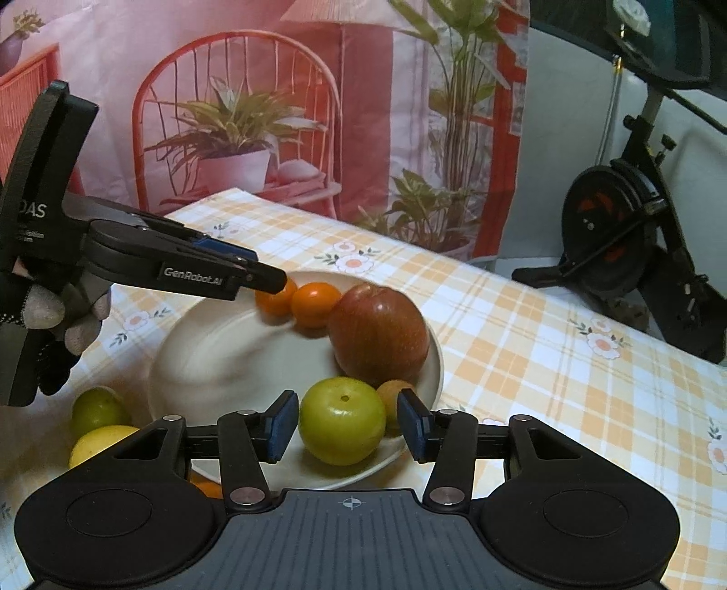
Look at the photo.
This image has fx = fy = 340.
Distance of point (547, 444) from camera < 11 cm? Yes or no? Yes.
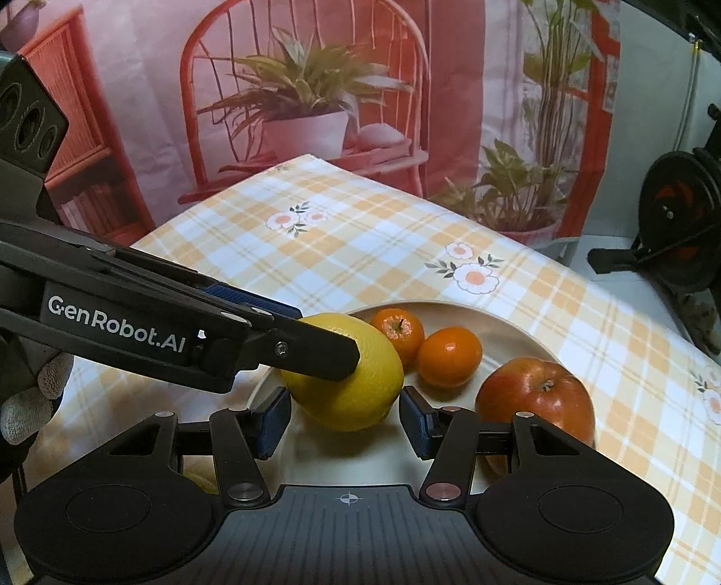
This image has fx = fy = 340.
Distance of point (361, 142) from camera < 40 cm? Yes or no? No.
